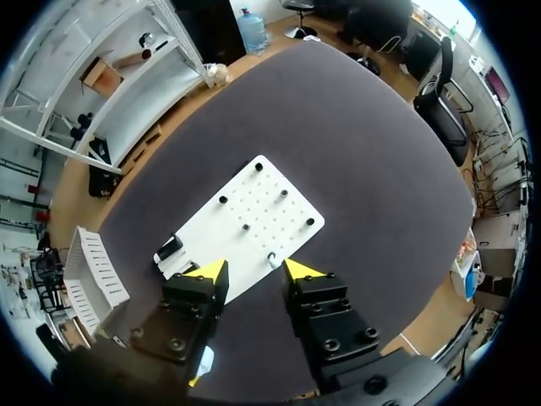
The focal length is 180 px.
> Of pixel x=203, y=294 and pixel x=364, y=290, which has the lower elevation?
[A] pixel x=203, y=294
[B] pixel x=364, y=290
B
